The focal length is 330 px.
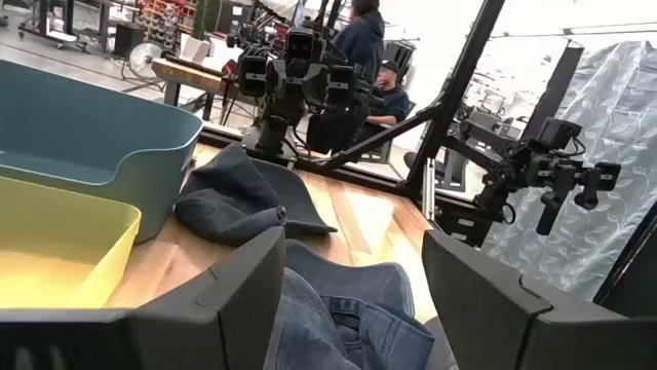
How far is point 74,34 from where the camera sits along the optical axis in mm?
3854

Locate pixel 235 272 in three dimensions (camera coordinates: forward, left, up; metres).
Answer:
(0.072, 0.021, -0.018)

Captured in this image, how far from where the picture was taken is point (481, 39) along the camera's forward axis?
688 mm

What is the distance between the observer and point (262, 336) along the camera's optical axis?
0.081 m

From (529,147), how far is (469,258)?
82.4 cm

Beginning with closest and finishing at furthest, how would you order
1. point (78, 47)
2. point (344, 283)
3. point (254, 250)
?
point (254, 250), point (344, 283), point (78, 47)

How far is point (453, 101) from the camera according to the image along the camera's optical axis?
75.4 cm

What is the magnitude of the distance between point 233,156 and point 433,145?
19.34 inches

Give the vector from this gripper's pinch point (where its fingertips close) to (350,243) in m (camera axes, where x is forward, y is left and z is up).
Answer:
(0.416, -0.021, -0.068)

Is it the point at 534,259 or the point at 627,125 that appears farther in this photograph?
the point at 534,259

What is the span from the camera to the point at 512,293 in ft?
0.215

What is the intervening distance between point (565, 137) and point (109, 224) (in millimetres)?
849

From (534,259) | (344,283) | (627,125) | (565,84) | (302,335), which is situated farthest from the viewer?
(534,259)

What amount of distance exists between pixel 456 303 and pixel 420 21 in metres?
3.840

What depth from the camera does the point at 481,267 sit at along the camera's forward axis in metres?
0.078

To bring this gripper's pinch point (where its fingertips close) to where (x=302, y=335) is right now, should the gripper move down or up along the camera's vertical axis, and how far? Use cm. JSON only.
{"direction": "down", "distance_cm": 9.0}

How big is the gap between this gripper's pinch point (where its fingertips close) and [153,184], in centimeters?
29.3

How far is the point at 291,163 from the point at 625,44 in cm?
235.5

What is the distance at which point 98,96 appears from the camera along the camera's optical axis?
42.8 cm

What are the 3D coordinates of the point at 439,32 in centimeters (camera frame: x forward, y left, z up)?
(341.4, -112.6, 160.4)

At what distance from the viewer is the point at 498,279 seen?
7.2 cm

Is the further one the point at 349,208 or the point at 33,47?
the point at 33,47

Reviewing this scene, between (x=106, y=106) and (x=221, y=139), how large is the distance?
13.56 inches

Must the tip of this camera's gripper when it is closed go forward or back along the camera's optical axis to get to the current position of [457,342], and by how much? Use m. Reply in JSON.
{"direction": "back", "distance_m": 0.024}

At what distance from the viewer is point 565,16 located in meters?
2.607

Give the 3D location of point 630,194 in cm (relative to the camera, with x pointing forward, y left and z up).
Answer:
(199.3, -181.8, -4.2)

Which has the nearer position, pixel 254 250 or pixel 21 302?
pixel 254 250
